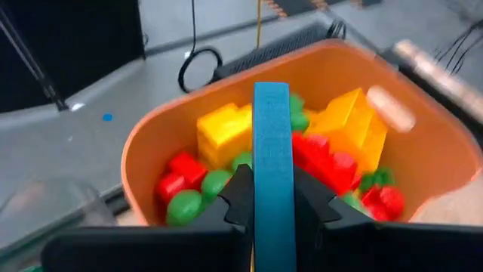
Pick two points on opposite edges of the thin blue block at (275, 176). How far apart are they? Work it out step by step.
Actual size ~ 1.3 cm
Endpoints: (254, 177), (293, 176)
Size in pixels = sqrt((293 - 254)**2 + (177 - 176)**2) = 39 px
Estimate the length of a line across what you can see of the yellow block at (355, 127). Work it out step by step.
Actual size ~ 7.2 cm
Endpoints: (327, 106), (382, 147)
Size in pixels = sqrt((382 - 327)**2 + (147 - 106)**2) = 69 px
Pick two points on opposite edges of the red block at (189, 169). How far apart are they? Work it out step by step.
Actual size ~ 1.8 cm
Endpoints: (183, 176), (198, 161)
Size in pixels = sqrt((198 - 183)**2 + (176 - 161)**2) = 21 px
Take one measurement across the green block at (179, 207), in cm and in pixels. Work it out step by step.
Actual size ~ 2.6 cm
Endpoints: (167, 207), (201, 207)
Size in pixels = 201 - 167 = 34 px
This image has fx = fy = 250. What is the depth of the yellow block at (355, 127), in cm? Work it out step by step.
Depth = focal length * actual size / size in pixels = 250 * 7.2 / 69 = 26.1 cm
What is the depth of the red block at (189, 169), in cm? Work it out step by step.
Depth = focal length * actual size / size in pixels = 250 * 1.8 / 21 = 21.4 cm
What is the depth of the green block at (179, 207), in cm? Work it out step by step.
Depth = focal length * actual size / size in pixels = 250 * 2.6 / 34 = 19.1 cm
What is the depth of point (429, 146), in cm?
25.2
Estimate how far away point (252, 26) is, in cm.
193.4
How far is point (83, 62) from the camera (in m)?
1.171
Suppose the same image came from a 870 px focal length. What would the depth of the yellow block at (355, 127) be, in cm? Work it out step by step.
Depth = focal length * actual size / size in pixels = 870 * 7.2 / 69 = 90.8 cm
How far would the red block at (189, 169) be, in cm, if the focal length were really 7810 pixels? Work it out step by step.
Depth = focal length * actual size / size in pixels = 7810 * 1.8 / 21 = 669.4 cm
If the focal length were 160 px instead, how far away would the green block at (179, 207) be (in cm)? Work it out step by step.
Depth = focal length * actual size / size in pixels = 160 * 2.6 / 34 = 12.2 cm
